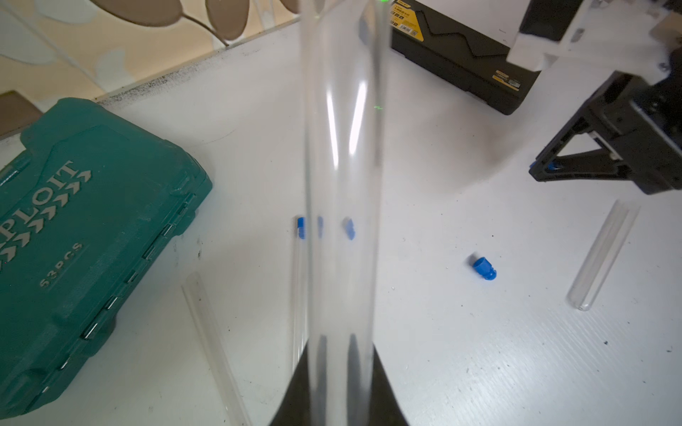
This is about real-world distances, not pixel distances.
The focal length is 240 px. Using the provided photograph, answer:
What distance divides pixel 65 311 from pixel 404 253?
303 mm

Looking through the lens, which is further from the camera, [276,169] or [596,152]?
[276,169]

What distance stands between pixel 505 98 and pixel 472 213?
0.168 metres

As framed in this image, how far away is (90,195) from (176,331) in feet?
0.480

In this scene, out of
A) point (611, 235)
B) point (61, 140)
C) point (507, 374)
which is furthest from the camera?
point (611, 235)

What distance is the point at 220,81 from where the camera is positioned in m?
0.351

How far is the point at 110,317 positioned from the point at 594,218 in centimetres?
53.0

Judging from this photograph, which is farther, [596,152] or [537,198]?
[537,198]

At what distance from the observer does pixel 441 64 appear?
34.8 centimetres

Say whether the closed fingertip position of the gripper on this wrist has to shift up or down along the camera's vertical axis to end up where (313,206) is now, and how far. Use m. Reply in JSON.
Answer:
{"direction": "up", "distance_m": 0.057}

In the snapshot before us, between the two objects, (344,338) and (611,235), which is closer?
(344,338)

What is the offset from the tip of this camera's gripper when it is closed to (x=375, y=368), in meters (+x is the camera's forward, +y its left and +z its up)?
(-0.027, -0.010, 0.008)

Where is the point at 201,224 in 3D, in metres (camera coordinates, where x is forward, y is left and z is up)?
(0.272, 0.159, -0.012)

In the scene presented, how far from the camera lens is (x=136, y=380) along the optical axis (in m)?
0.219

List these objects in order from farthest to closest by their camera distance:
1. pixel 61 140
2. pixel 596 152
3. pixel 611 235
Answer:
1. pixel 611 235
2. pixel 61 140
3. pixel 596 152

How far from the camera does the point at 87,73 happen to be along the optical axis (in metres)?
0.330

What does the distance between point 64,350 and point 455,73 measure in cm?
51.3

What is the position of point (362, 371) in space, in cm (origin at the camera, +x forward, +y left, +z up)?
(7.3, -0.7, -4.6)

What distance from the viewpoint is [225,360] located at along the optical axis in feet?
0.740

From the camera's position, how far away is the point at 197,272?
0.830 feet

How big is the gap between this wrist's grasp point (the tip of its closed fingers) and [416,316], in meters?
0.173

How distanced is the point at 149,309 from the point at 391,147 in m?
0.321

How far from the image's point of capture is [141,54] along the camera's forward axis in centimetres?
34.6

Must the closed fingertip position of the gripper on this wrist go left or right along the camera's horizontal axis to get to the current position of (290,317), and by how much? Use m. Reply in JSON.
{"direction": "left", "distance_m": 0.050}

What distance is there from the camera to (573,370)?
0.228 meters

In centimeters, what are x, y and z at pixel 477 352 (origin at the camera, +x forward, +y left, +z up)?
(23.2, -13.4, -12.8)

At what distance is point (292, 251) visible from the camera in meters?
0.263
